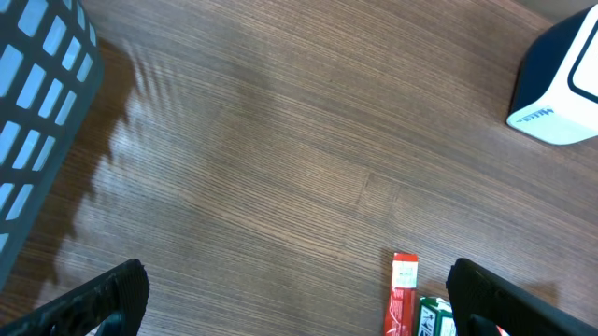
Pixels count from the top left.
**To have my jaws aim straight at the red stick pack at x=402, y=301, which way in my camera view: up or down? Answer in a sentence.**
Shift down, then it points at the red stick pack at x=402, y=301.

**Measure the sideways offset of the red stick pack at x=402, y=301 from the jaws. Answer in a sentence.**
My estimate is 10.2 cm right.

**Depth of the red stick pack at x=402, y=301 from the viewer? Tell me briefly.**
Around 29.9 cm.

